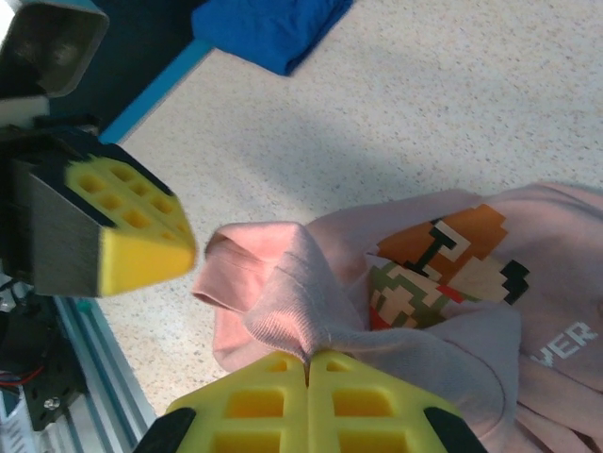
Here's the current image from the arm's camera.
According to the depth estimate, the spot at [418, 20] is 46 centimeters from the camera.
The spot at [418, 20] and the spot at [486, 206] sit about 32 centimeters from each other.
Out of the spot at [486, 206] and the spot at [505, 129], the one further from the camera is the spot at [505, 129].
